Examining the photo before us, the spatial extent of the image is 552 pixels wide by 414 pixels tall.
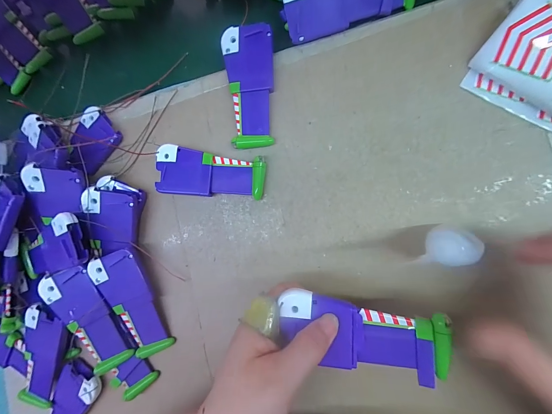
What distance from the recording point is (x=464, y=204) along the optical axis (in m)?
0.21

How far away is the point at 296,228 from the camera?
24.6 centimetres

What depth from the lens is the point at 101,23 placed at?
11.71 inches

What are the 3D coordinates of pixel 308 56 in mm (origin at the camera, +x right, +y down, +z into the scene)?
(32, -151, 244)

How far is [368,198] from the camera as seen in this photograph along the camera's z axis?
0.23 m

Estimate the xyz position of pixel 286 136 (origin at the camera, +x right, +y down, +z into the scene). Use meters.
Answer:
(0.011, -0.072, 0.249)

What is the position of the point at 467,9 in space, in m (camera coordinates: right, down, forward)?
(0.170, -0.175, 0.217)

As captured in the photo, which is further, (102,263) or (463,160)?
(102,263)

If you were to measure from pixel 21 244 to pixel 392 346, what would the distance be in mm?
388

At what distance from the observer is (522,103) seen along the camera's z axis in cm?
20.5

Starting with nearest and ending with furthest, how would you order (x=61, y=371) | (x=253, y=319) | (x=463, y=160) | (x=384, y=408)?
(x=253, y=319) → (x=463, y=160) → (x=384, y=408) → (x=61, y=371)

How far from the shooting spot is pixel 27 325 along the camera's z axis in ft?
0.92

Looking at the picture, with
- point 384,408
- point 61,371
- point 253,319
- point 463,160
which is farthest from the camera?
point 61,371

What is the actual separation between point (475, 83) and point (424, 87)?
0.130 feet

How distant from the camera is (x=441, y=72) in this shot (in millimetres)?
218

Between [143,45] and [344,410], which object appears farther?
[143,45]

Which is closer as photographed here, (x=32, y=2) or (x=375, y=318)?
(x=375, y=318)

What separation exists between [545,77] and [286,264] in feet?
0.85

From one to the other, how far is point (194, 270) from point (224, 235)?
0.05 metres

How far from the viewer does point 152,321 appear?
266 mm

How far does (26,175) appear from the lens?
0.794 ft

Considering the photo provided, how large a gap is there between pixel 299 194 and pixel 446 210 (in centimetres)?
13.2

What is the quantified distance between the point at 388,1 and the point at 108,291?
1.317 ft
